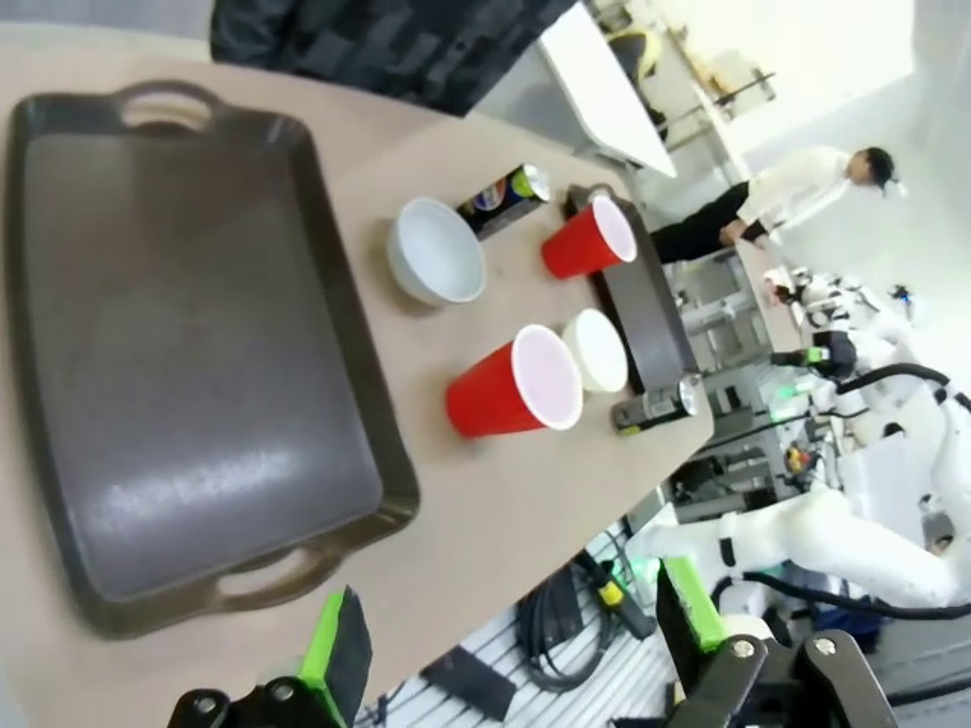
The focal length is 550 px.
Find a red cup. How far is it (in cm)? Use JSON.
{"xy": [595, 241], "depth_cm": 70.4}
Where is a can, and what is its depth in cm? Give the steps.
Location: (513, 196)
Edges: (496, 181), (518, 218)
Span in the image = √((518 − 496)² + (218 − 181)²) = 43 px
Actual span ≈ 4.7 cm
Distance = focal length × actual span ÷ span in the image = 550 × 4.7 ÷ 43 = 60.1 cm
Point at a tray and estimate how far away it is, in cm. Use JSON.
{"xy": [207, 401], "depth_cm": 35.5}
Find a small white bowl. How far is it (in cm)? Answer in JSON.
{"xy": [436, 258], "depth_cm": 56.7}
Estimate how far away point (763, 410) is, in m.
2.264
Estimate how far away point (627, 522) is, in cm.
100.1
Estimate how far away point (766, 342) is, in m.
2.148
